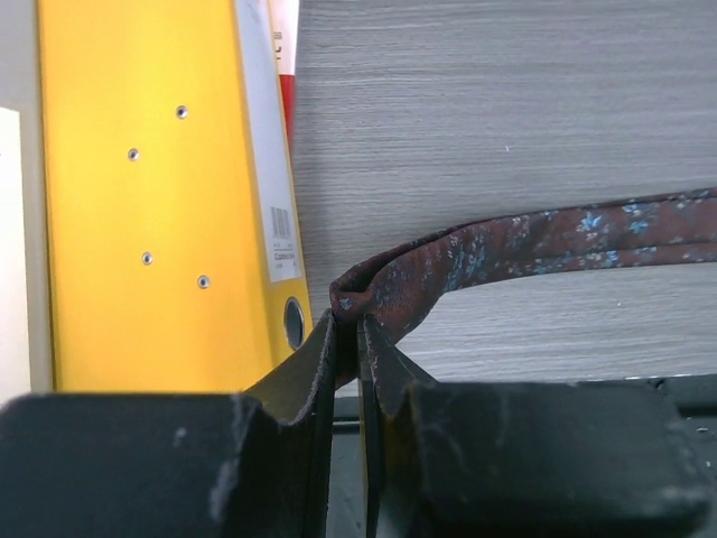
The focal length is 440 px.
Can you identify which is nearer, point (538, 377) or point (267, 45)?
point (267, 45)

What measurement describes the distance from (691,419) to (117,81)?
0.450 metres

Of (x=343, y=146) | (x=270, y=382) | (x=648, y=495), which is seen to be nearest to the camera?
(x=648, y=495)

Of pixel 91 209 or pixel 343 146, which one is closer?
pixel 91 209

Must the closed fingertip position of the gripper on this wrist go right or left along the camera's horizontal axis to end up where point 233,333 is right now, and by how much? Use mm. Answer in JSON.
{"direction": "left", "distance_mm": 57}

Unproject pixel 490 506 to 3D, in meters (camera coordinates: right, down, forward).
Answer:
(0.009, 0.016, 0.030)

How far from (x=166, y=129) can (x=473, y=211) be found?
20.5 centimetres

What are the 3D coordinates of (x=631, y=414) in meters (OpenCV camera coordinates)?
(0.021, 0.011, 0.034)

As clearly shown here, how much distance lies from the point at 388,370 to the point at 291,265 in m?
0.160

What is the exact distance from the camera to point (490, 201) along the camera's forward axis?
1.035 ft

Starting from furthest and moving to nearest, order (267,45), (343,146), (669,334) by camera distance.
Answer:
(669,334), (343,146), (267,45)

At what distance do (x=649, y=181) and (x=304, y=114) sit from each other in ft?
0.847

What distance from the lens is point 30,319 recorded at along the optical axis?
0.743ft

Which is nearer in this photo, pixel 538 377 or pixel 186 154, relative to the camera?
pixel 186 154

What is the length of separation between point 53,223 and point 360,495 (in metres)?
0.262

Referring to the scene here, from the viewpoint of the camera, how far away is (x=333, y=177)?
1.004ft

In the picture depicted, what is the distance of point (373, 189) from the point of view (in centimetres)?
30.9

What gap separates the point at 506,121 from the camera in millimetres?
314

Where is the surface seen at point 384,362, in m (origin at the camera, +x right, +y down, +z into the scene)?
(0.006, 0.021, 0.099)

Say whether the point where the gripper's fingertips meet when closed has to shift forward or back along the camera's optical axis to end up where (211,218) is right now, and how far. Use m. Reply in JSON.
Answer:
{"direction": "forward", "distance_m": 0.060}

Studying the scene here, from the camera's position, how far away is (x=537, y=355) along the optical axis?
0.324 meters

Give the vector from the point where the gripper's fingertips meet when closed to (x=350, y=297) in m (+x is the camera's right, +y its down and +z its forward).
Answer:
(0.000, -0.009, 0.013)

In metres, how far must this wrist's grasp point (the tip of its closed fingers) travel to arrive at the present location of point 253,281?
0.075

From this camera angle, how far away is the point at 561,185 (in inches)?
12.56

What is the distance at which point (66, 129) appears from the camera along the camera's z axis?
0.232 metres

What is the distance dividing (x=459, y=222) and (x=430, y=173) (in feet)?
0.133

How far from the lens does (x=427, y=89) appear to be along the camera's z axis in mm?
309
